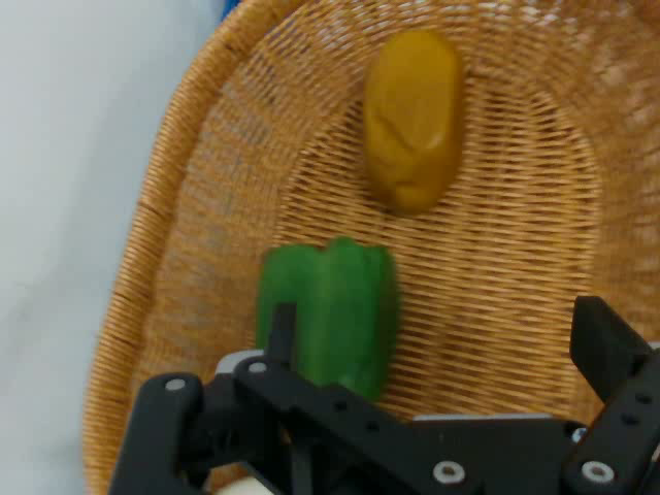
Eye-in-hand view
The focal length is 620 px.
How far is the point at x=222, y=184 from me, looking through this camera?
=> 36.2 centimetres from the camera.
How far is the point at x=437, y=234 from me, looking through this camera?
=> 33.6 centimetres from the camera.
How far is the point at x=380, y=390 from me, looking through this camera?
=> 29.0 centimetres from the camera.
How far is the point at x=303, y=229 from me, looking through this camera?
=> 36.2 centimetres from the camera.
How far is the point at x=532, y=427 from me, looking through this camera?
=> 11.6 centimetres from the camera.
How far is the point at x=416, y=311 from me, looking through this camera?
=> 32.7 centimetres from the camera.
